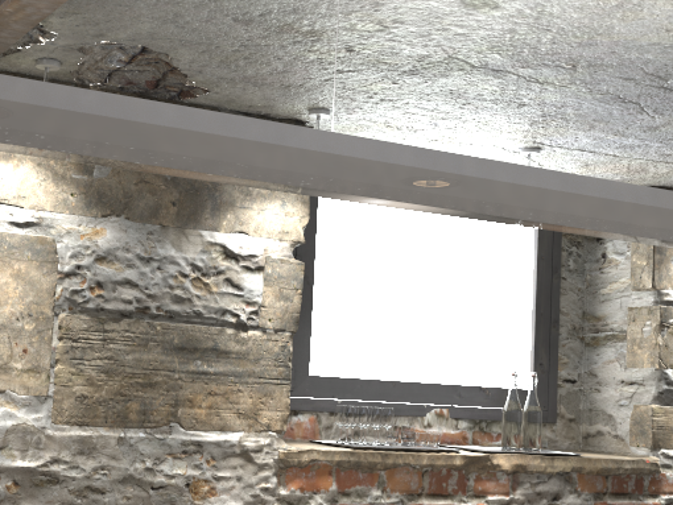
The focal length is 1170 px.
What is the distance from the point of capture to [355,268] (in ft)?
14.7

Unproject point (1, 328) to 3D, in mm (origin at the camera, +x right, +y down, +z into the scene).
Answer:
(-975, 223, 3339)

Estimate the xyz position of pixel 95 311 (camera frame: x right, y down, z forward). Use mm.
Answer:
(-729, 180, 3494)

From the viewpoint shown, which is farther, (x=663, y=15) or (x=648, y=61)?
(x=648, y=61)

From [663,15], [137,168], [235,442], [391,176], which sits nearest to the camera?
[137,168]

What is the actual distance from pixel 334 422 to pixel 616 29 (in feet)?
6.63

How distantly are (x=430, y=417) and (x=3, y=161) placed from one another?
2018 millimetres

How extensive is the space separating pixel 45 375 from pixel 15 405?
5.0 inches

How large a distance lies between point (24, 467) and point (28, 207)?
76 cm

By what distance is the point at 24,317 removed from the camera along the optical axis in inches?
133

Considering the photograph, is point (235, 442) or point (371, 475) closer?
point (235, 442)

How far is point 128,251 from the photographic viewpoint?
11.7ft

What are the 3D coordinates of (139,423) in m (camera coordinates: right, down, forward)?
(-0.60, 0.53, 3.55)

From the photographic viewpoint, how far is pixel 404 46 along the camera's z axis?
3038mm

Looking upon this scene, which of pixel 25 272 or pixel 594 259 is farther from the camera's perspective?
pixel 594 259

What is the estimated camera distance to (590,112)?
3667 mm

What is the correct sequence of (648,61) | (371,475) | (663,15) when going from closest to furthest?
(663,15) → (648,61) → (371,475)

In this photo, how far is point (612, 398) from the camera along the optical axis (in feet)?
16.0

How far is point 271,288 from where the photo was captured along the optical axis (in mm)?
3810

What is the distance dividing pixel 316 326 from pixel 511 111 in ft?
3.81

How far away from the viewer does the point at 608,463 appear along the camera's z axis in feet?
14.8

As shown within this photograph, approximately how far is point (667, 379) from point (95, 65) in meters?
2.63

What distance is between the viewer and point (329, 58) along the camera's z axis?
3164mm
